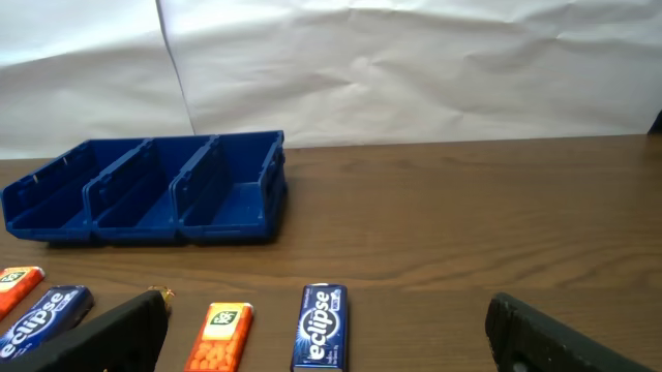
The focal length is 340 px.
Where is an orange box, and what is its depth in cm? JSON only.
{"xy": [221, 337], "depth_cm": 26.8}
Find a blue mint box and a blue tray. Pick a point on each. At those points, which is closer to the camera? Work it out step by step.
Blue mint box: at (321, 344), depth ≈ 24.9 cm
Blue tray: at (193, 187), depth ≈ 39.1 cm
Compare the depths: 24.9 < 39.1
Closer: blue mint box
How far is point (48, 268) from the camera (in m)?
0.380
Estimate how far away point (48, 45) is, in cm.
55.6
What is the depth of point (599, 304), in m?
0.291
